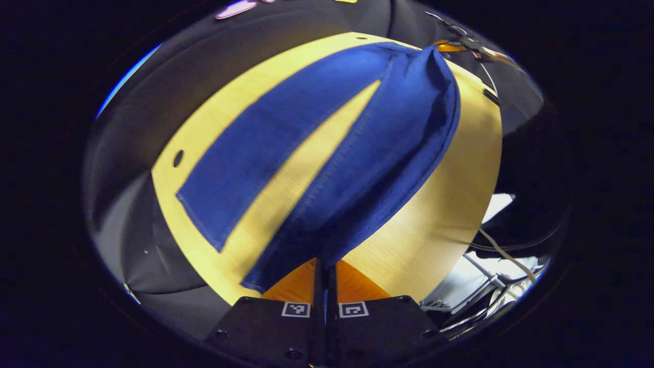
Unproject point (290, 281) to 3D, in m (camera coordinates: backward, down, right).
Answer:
(-0.078, 0.062, -0.020)

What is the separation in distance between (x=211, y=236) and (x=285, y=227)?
13.5 cm

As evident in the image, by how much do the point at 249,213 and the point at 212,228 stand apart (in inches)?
3.15

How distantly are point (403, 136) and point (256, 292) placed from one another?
0.327 m

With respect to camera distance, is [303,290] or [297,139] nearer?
[303,290]

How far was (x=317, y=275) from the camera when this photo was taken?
0.088m

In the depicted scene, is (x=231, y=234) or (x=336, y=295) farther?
(x=231, y=234)

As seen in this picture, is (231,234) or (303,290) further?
(231,234)

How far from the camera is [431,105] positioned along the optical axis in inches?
7.86

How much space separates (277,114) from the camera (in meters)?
0.230

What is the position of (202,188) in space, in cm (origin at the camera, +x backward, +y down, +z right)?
(-21.5, 0.4, -20.6)

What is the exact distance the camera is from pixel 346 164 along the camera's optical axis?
0.199 meters

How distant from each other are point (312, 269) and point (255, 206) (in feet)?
0.465

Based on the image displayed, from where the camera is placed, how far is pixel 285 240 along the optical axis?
18.8 centimetres

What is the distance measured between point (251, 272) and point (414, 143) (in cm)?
29.9

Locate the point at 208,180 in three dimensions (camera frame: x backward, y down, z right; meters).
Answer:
(-0.218, -0.013, -0.192)

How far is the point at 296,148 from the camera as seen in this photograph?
0.215 metres

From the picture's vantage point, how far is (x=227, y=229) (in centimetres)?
20.1

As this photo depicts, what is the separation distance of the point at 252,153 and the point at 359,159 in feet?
0.506

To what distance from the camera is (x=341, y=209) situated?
0.186 meters

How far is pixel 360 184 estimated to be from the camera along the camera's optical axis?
7.38 inches
